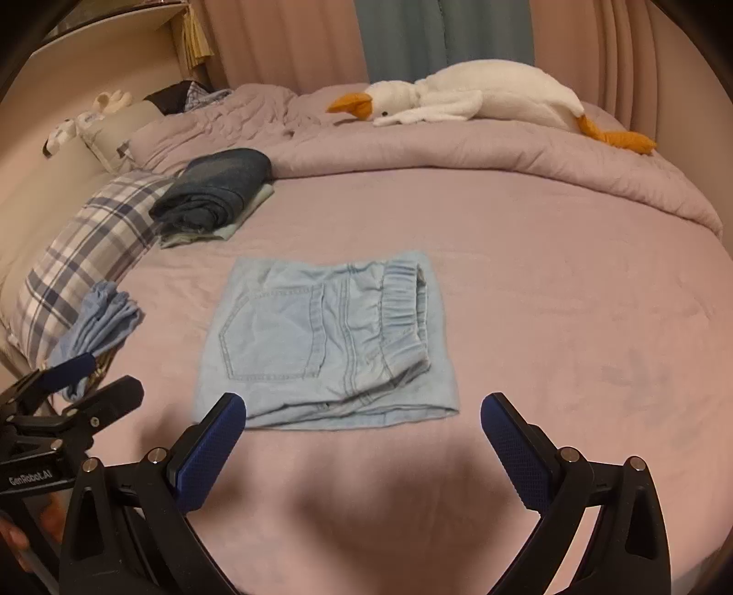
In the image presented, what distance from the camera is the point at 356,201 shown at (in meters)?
0.438

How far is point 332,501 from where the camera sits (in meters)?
0.176

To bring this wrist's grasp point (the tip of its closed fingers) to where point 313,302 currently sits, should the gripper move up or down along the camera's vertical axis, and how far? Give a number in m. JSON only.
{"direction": "up", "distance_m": 0.046}

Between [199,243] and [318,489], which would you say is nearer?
[318,489]

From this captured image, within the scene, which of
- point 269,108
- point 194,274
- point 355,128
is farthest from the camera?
point 269,108

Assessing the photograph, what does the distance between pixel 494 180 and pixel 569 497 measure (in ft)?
1.672

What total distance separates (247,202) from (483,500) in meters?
0.560

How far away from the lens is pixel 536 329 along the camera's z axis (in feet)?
0.772

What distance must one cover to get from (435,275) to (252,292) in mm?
209

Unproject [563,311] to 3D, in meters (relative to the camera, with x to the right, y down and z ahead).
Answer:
(0.206, -0.002, 0.240)

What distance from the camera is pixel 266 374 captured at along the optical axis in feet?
0.816

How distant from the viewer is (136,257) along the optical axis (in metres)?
0.481

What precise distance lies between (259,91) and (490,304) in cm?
129.6

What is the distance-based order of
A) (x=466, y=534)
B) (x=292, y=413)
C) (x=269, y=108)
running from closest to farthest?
(x=466, y=534) → (x=292, y=413) → (x=269, y=108)

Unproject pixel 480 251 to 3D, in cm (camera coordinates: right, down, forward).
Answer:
(14.0, -7.4, 31.7)

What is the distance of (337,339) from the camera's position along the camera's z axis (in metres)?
0.248

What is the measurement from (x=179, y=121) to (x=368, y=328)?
0.959 metres

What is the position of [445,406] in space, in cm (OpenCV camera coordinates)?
(6.4, 7.5, 21.0)

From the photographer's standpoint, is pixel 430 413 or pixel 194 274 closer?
pixel 430 413

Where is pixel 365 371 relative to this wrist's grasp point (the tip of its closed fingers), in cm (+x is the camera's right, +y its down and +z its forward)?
(-0.2, 1.1, 9.5)

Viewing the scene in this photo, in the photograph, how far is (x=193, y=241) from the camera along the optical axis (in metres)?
0.471

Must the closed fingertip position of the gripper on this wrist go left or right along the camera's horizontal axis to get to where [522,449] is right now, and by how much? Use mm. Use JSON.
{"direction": "right", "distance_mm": 49}

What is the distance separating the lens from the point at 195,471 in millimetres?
63

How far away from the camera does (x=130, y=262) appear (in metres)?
0.469

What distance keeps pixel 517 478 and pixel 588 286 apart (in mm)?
291

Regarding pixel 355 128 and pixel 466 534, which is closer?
pixel 466 534

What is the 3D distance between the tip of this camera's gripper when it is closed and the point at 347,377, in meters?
0.100
